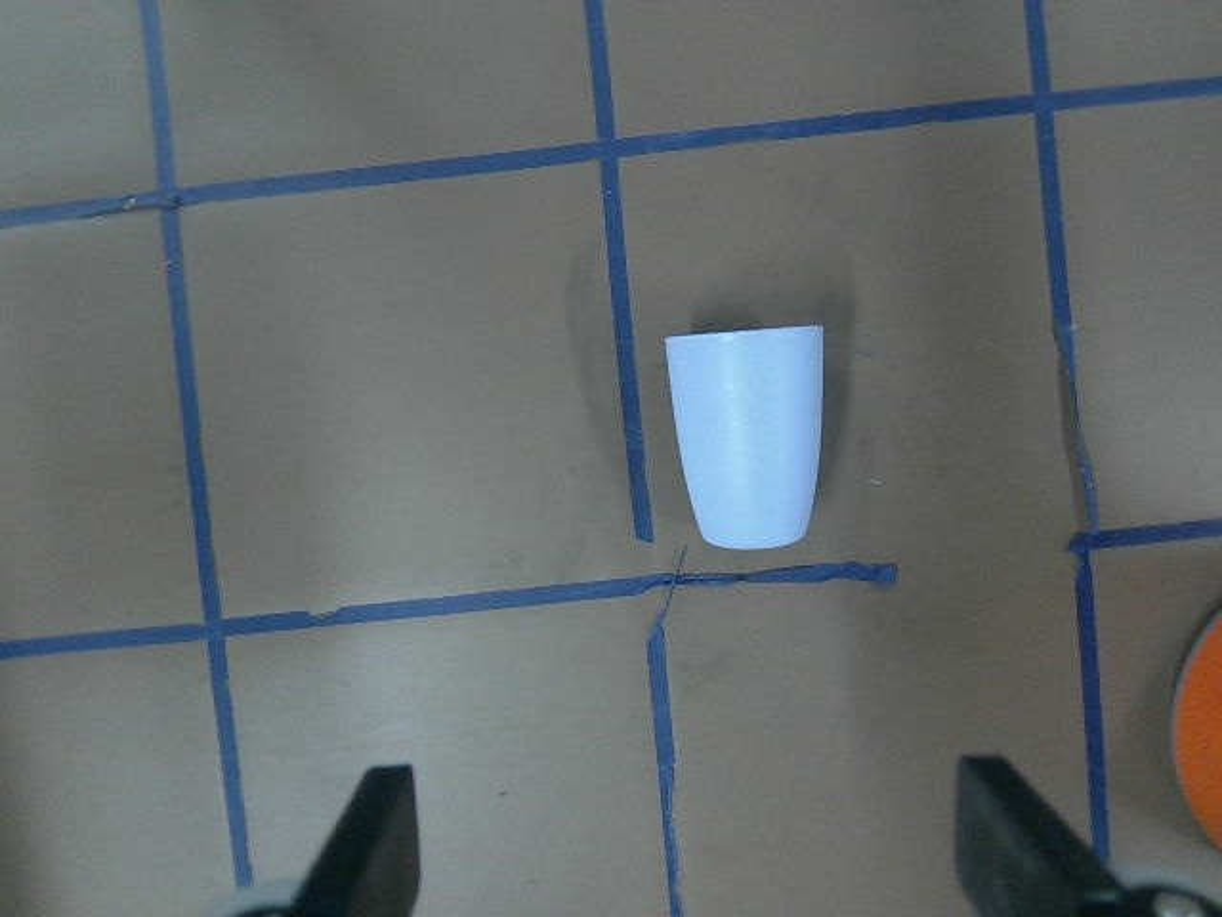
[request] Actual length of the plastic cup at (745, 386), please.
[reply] Roughly 10.7cm.
